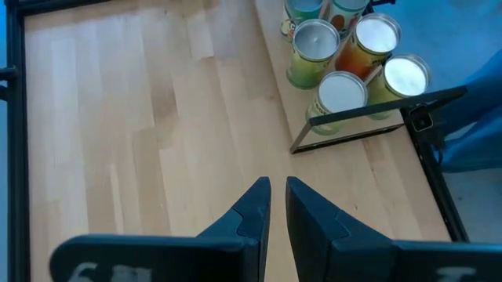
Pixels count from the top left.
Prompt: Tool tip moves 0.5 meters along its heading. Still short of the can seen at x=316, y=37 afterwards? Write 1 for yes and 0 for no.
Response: 0

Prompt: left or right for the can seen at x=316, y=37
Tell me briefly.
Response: Right, I think.

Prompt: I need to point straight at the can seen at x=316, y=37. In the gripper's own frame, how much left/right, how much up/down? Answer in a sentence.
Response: The gripper should go 0.082 meters to the right and 0.075 meters up.

